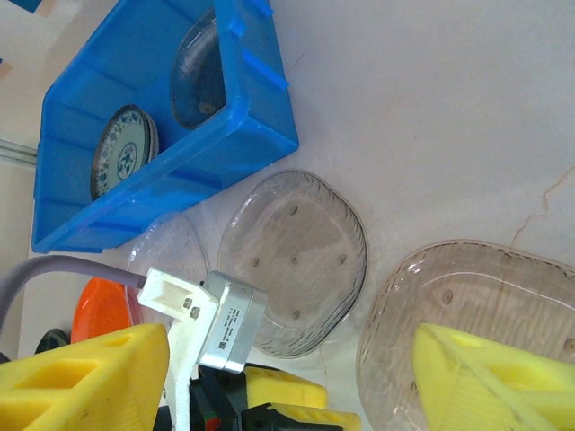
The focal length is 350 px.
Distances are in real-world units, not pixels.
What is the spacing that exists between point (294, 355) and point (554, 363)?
0.788 ft

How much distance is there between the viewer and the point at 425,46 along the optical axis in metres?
0.269

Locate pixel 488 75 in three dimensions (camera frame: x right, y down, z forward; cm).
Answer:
(13.7, -9.5, 23.7)

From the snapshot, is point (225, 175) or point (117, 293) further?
point (117, 293)

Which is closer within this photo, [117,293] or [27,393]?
[27,393]

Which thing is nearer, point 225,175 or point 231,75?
point 231,75

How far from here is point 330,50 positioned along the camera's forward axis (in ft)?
1.067

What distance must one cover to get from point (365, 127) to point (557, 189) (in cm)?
13.8

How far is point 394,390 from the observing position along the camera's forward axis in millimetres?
238

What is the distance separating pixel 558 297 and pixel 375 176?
138 mm

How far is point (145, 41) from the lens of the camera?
43.6cm

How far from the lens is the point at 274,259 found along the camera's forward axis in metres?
0.321

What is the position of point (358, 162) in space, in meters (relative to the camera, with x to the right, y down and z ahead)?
(0.059, -0.043, 0.286)

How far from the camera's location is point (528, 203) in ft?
0.692

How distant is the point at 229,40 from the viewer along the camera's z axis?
0.261 m

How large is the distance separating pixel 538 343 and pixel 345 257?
131 mm

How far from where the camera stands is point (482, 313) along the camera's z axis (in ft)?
0.703

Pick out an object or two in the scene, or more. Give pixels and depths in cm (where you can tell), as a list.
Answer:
- pinkish translucent plate (467, 304): 22.0 cm
- clear ribbed plate (292, 260)
